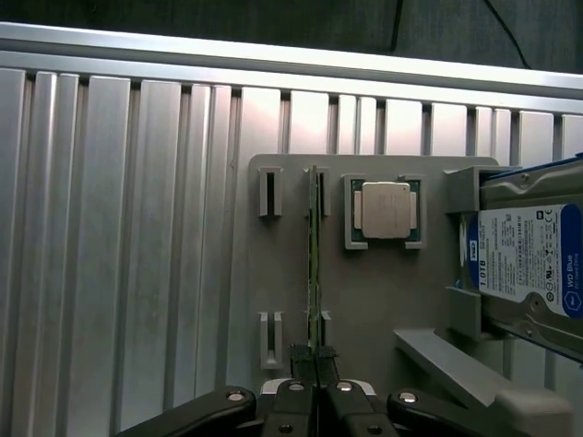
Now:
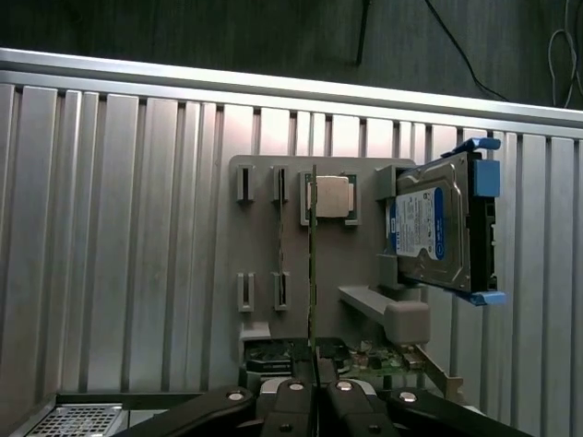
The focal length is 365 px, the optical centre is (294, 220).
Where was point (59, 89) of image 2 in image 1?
[28, 71]
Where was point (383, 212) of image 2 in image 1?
[455, 230]
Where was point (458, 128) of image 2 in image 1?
[556, 115]
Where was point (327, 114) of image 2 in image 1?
[378, 99]
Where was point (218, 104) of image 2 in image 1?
[233, 87]
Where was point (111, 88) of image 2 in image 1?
[94, 68]
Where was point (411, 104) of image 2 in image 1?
[493, 83]
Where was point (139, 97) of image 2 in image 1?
[131, 79]
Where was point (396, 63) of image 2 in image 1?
[434, 47]
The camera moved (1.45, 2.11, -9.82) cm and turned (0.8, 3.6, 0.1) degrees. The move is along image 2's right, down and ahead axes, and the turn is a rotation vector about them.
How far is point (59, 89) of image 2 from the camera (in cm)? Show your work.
Match in image 1: (28, 71)
Lens distortion: small
Corrected for the turn = (28, 71) rotated by (-0.8, -3.6, -0.1) degrees = (-7, 70)
Disparity in x = -7 - 59 = -66 px
Pixels from centre = -7 - 294 = -301 px
Depth = (focal length * move right - pixels from centre * move ahead) / disparity = (365 * 1.45 - (-301) * (-9.82)) / (-66) = (529.25 - 2955.82) / (-66) = -2426.57 / (-66) = 36.8 cm
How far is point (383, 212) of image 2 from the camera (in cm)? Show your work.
Match in image 1: (455, 230)
Lens distortion: small
Corrected for the turn = (455, 230) rotated by (-0.8, -3.6, -0.1) degrees = (428, 235)
Disparity in x = 428 - 383 = 45 px
Pixels from centre = 428 - 294 = 134 px
Depth = (focal length * move right - pixels from centre * move ahead) / disparity = (365 * 1.45 - 134 * (-9.82)) / 45 = (529.25 - (-1315.88)) / 45 = 1845.13 / 45 = 41.0 cm
